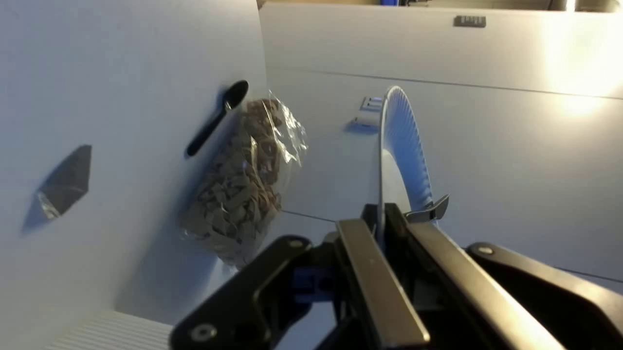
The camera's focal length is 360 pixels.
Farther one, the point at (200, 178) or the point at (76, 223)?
For the point at (200, 178) versus the point at (76, 223), the deeper object is the point at (200, 178).
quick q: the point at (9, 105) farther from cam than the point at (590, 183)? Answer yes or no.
no
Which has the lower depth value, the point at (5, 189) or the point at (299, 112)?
Checking the point at (5, 189) against the point at (299, 112), the one with less depth is the point at (5, 189).
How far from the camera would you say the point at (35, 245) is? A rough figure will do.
The estimated depth of the point at (35, 245) from the camera is 0.30 m.
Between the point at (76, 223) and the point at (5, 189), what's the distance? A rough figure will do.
The point at (5, 189) lies at a distance from the point at (76, 223) of about 0.07 m.
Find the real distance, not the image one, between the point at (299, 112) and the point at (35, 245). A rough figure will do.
Straight-line distance, the point at (299, 112) to the point at (35, 245): 1.23 m.
